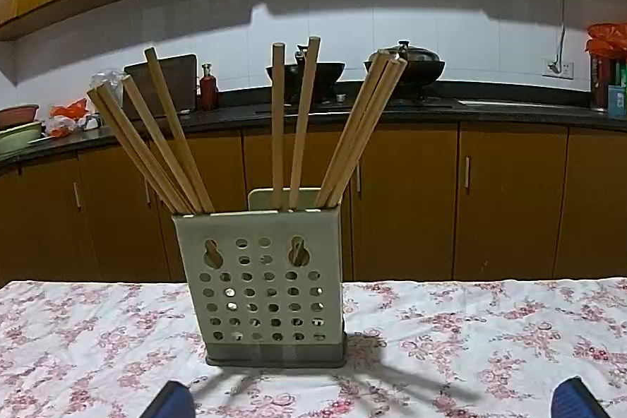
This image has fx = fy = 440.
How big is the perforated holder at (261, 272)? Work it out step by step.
True size ≈ 15.4 cm
Opposite edges: (255, 190), (262, 365)
Size in pixels = √((262 − 255)² + (365 − 190)²) = 175 px
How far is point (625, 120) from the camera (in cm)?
139.8
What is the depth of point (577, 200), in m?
1.516
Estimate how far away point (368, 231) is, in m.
1.576
